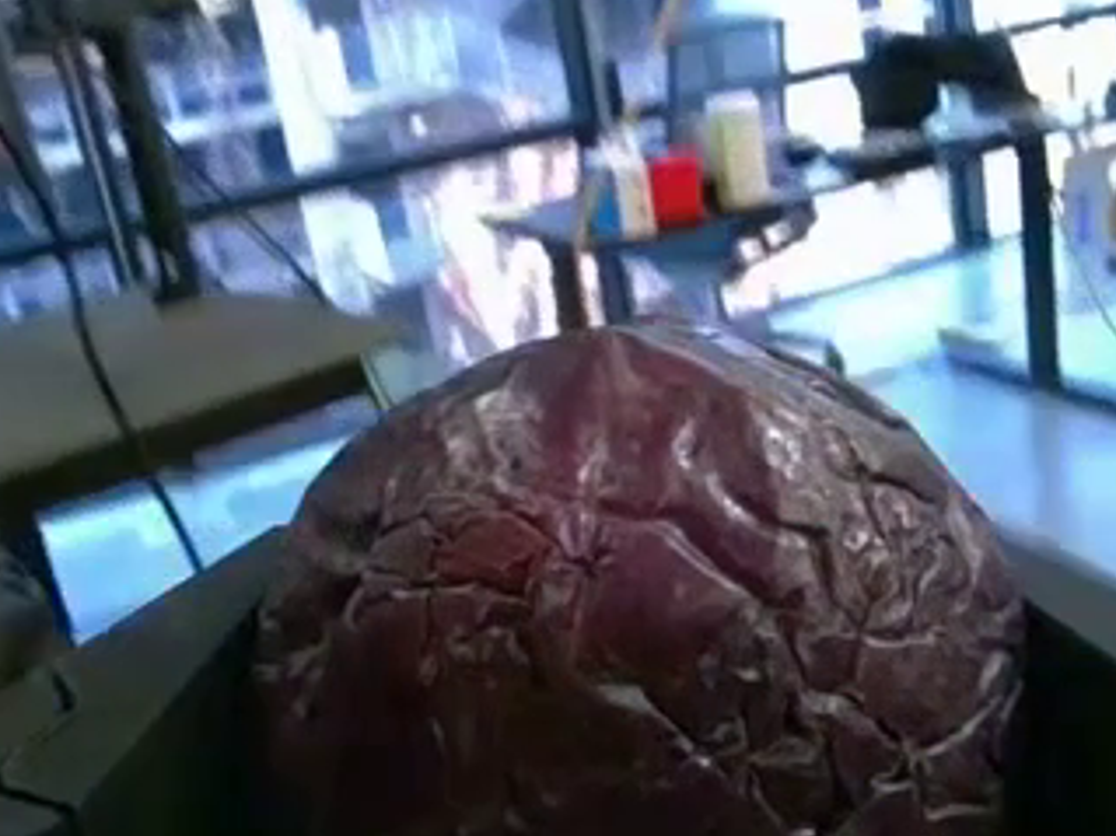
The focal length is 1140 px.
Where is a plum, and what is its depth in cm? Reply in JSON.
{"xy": [631, 652], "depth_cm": 7.2}
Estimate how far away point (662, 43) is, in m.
3.79
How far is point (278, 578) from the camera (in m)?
0.09
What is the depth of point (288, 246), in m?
3.59
